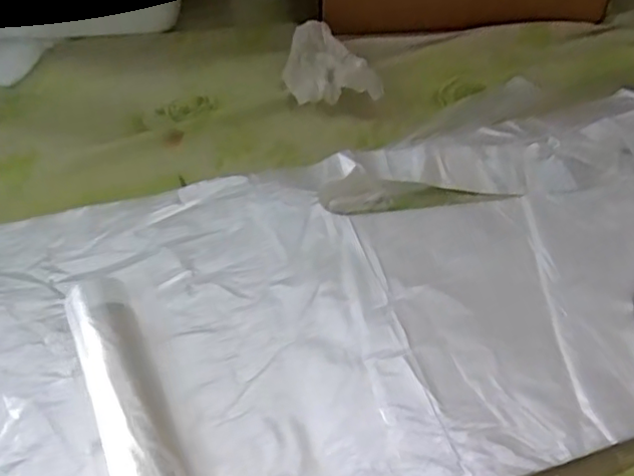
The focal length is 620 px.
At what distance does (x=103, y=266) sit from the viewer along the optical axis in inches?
18.06

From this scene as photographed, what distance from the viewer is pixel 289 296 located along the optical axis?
44.9 cm

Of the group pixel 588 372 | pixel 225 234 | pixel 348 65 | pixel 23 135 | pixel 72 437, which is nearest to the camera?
pixel 72 437

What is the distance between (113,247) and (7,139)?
19.6 cm

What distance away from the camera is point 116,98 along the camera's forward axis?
633mm

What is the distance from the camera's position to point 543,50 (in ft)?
2.37

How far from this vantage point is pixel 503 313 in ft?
1.46

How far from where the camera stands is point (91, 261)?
0.46 meters

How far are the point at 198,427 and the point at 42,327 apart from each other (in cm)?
13.1

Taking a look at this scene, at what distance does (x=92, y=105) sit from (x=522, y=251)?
1.428ft

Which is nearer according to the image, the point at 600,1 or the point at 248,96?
the point at 248,96

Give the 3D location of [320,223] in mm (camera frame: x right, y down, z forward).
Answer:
(3, -12, 495)

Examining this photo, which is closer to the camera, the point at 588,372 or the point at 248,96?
the point at 588,372

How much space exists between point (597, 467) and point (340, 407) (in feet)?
0.54

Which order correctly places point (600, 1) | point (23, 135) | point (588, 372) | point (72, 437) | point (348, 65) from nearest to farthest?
point (72, 437)
point (588, 372)
point (23, 135)
point (348, 65)
point (600, 1)

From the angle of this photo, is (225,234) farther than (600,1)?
No

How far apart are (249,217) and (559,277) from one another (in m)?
0.24

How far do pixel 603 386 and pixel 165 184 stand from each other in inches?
14.94

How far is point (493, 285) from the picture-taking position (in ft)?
1.51

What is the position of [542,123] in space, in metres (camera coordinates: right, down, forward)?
(0.222, -0.113, 0.610)

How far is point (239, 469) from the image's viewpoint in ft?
1.19

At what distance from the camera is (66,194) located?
535mm

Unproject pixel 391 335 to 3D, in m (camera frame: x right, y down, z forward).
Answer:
(0.051, 0.067, 0.425)
